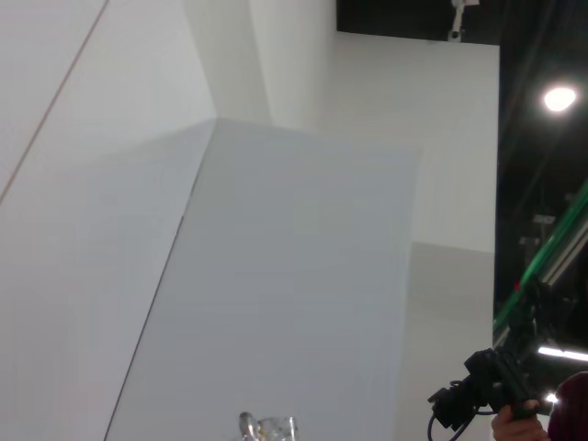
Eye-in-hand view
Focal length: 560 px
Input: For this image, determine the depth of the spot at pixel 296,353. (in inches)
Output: around 34.3 in
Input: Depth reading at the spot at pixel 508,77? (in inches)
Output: around 154.5 in
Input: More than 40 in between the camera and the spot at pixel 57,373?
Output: no
